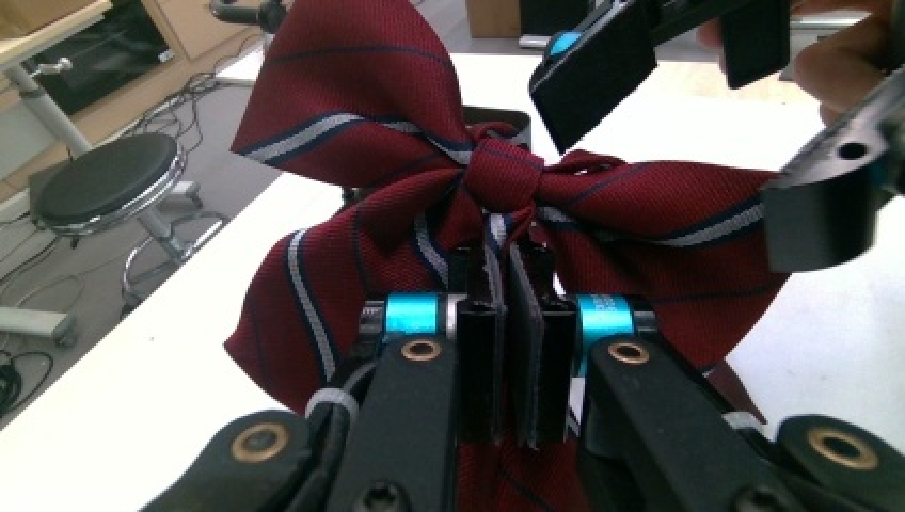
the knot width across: 0.013 meters
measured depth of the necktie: 0.085 meters
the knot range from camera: 0.087 meters
